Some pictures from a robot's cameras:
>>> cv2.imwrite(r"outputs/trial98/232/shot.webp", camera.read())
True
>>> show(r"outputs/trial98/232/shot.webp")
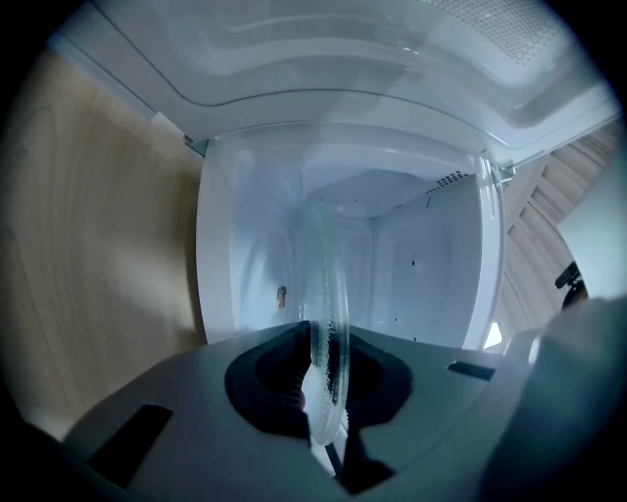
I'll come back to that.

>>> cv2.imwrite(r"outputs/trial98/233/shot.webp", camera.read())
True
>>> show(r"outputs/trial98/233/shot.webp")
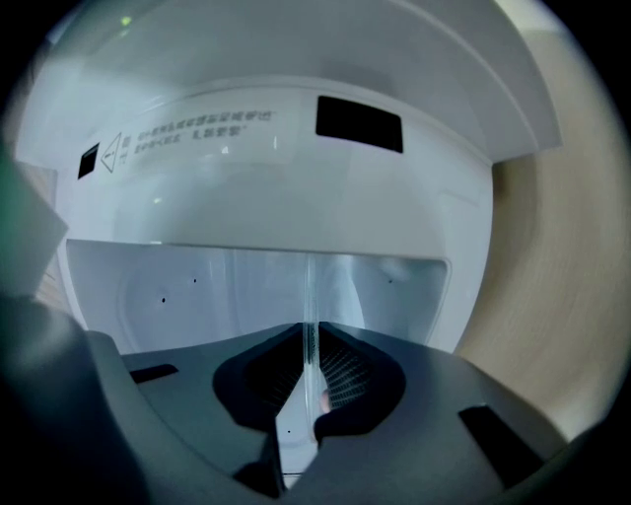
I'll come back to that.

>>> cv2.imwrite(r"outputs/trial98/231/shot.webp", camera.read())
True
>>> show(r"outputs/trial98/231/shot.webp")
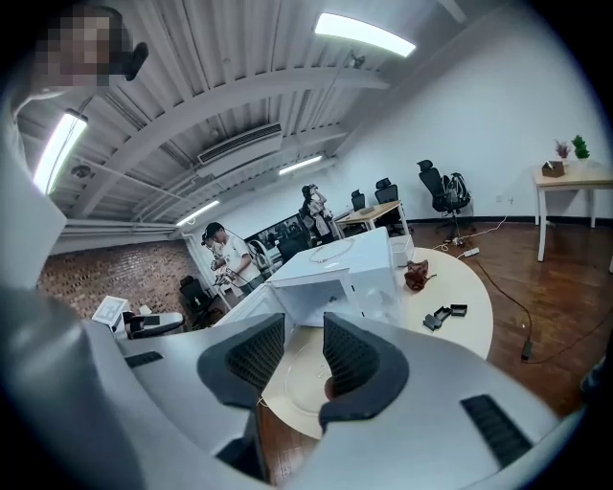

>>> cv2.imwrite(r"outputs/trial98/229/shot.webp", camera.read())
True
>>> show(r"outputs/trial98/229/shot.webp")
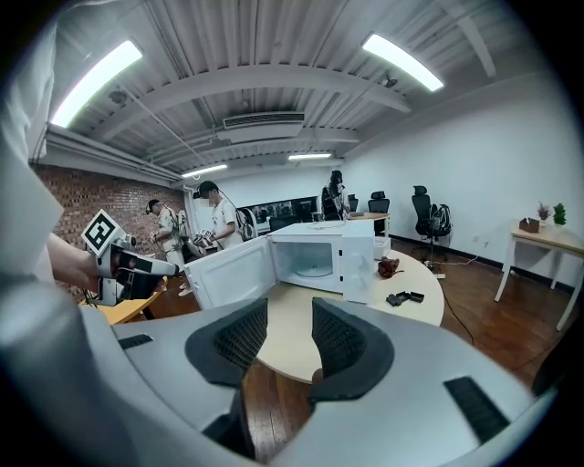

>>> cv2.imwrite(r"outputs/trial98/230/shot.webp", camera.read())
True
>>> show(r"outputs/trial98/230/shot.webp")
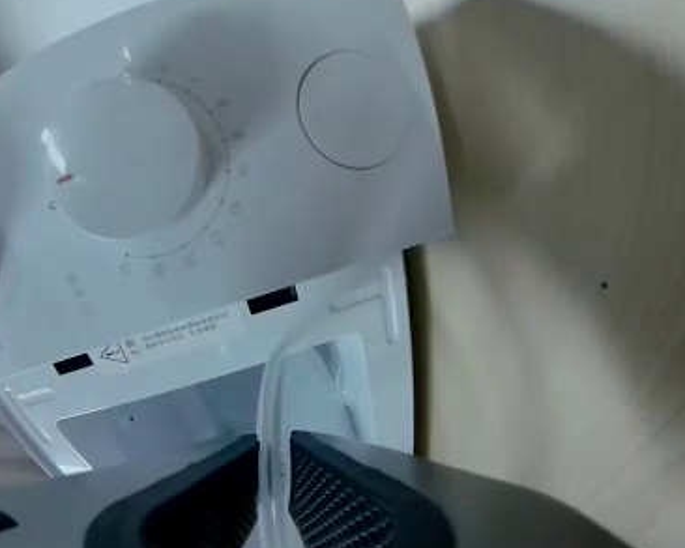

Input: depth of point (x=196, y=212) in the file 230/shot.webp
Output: Roughly 7.3 centimetres from the viewpoint.
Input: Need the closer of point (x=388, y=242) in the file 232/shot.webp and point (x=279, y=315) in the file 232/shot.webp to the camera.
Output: Looks like point (x=279, y=315) in the file 232/shot.webp.
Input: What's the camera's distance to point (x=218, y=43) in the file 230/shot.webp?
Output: Around 6.1 centimetres.
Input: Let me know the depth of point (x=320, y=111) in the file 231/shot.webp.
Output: Close to 227.0 centimetres.
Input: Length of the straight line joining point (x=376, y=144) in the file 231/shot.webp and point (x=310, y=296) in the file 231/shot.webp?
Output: That's roughly 337.1 centimetres.
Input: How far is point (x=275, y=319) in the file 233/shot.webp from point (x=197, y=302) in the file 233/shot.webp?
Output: roughly 14.0 centimetres
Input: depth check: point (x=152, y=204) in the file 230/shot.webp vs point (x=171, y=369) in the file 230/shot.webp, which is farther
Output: Farther: point (x=171, y=369) in the file 230/shot.webp
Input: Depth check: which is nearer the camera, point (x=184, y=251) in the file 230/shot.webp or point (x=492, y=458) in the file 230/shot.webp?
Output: Going with point (x=184, y=251) in the file 230/shot.webp.
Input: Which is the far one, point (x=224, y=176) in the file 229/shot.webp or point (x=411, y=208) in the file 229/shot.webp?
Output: That would be point (x=224, y=176) in the file 229/shot.webp.
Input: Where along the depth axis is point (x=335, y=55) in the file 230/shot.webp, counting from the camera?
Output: It's 7.5 centimetres away.
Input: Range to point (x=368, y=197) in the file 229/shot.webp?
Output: Maybe 345.9 centimetres.
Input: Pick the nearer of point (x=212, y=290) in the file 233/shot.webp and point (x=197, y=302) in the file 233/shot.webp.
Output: Pretty sure it's point (x=197, y=302) in the file 233/shot.webp.
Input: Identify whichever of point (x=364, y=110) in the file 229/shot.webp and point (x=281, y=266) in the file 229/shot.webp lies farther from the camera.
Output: I'd go with point (x=364, y=110) in the file 229/shot.webp.
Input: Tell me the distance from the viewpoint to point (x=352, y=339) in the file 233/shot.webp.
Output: The depth is 7.6 centimetres.
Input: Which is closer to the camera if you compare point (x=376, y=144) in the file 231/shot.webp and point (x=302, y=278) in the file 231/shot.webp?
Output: Pretty sure it's point (x=302, y=278) in the file 231/shot.webp.
